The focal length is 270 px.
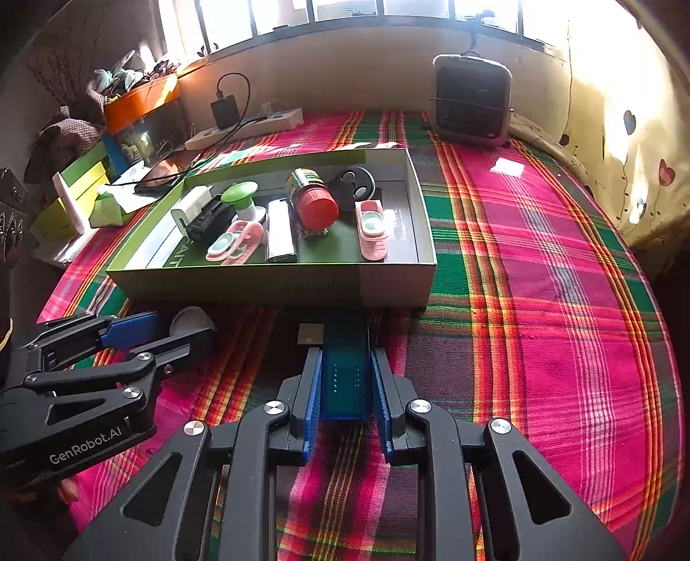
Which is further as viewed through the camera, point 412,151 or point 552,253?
point 412,151

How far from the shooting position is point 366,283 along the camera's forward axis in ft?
0.44

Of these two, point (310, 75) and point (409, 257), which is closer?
point (409, 257)

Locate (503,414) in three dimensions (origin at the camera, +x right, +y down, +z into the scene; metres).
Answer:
(0.079, 0.061, 0.102)

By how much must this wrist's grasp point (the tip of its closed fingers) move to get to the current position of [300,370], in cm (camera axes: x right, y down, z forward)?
(-2.3, 0.6, 0.3)

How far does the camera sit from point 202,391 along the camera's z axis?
127mm

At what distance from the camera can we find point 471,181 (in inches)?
9.26

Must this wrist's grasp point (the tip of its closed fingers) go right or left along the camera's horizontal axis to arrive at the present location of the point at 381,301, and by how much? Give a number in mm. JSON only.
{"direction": "right", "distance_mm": 20}

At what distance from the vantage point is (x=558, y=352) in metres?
0.11

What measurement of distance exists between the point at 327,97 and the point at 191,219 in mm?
440

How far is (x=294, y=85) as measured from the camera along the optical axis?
1.464 feet

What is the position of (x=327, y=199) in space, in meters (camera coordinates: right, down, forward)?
(-0.011, -0.063, 0.179)

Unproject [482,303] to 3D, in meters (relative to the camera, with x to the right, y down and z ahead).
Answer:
(0.084, 0.008, 0.144)

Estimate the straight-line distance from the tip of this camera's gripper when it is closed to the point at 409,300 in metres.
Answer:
0.05

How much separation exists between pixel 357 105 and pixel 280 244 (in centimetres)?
46.1

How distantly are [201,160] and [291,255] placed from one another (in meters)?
0.38

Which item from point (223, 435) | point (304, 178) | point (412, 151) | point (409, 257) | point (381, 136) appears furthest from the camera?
point (381, 136)

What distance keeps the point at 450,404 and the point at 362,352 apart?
0.165 ft

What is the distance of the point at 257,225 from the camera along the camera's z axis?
0.613 feet

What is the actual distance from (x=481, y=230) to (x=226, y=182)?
25.1 centimetres

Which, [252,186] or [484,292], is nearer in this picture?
[484,292]

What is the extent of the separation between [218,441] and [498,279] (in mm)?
174

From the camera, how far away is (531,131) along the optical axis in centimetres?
32.5

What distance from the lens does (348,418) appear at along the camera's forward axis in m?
0.10

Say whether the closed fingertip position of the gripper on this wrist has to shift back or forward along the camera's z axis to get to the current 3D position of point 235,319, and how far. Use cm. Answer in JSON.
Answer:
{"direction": "forward", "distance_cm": 2.8}

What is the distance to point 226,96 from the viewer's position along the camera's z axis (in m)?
0.39

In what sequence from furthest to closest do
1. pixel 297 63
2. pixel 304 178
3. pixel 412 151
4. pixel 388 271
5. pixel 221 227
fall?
pixel 297 63, pixel 412 151, pixel 221 227, pixel 304 178, pixel 388 271
